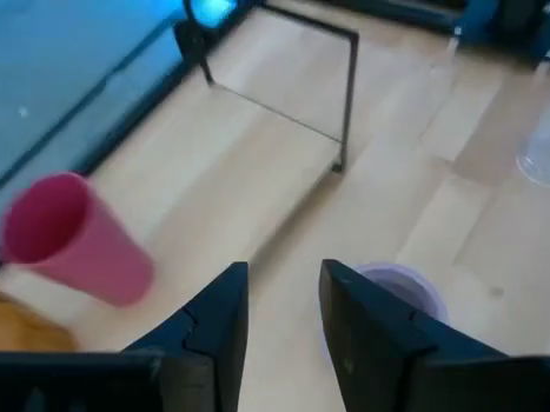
How wide should I open the fingers to get around the red cup at pixel [58, 212]? No need to be exact. Say it as you would aloud.
Answer:
Sixty-six millimetres.
Estimate the camera's range to the red cup at pixel [58, 212]. No need to be exact. Say it as you would aloud.
Answer:
Two hundred ninety-four millimetres.
Need the red cup at pixel [58, 212]'s length. No need to be exact. Say it as you would aloud.
Answer:
One hundred thirty millimetres.
